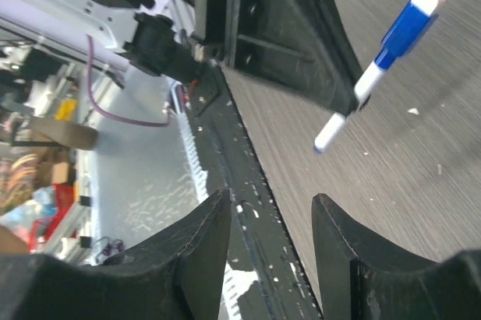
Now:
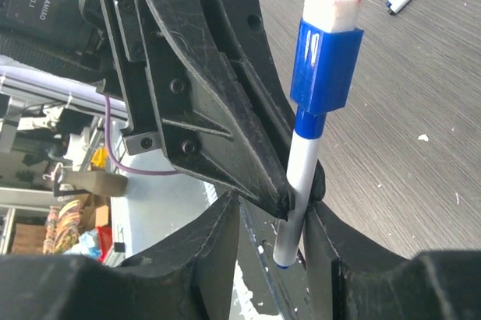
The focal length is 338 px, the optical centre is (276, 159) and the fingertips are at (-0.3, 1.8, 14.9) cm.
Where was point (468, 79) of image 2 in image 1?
[463, 59]
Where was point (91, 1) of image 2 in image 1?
out of view
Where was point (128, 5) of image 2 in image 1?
out of view
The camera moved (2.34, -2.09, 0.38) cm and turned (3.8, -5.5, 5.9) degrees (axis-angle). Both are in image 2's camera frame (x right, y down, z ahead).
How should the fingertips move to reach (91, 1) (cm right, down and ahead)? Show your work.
Same point in image 1: out of view, so can't triangulate
Depth by eye ≈ 18.5 cm
Right of the camera ≈ -10.3 cm
Down from the camera ≈ -8.8 cm
From the fingertips = (right, down, depth) − fingertips = (-10.3, -8.8, 18.5) − (-0.3, 1.8, 14.9) = (-10.0, -10.6, 3.6) cm
Would closing now pinch that exact spot? no
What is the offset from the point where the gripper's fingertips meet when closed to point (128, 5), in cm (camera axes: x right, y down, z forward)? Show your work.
Same point in image 1: out of view, so can't triangulate
Depth by eye ≈ 14.0 cm
Right of the camera = (x − centre x) × depth ÷ focal length = (128 − 276) × 14.0 ÷ 338 = -6.1 cm
Down from the camera = (y − centre y) × depth ÷ focal length = (5 − 159) × 14.0 ÷ 338 = -6.4 cm
From the fingertips = (right, down, depth) − fingertips = (-6.1, -6.4, 14.0) − (-0.3, 1.8, 14.9) = (-5.8, -8.2, -0.9) cm
Would closing now pinch that exact spot? no
